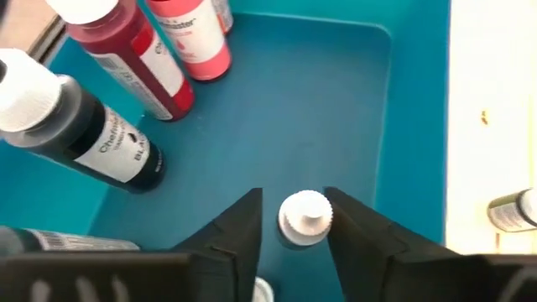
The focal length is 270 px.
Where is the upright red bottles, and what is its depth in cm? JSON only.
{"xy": [159, 50], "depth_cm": 14.9}
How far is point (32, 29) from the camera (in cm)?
142.4
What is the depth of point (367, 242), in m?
0.07
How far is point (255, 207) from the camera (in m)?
0.09
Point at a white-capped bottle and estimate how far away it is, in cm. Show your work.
Pixel: (304, 218)
Opposite edges: (278, 218), (331, 218)
Apparent size = 331 - 278 = 53 px
True size ≈ 1.6 cm
Depth = focal length × true size / apparent size = 270 × 1.6 / 53 = 8.2 cm
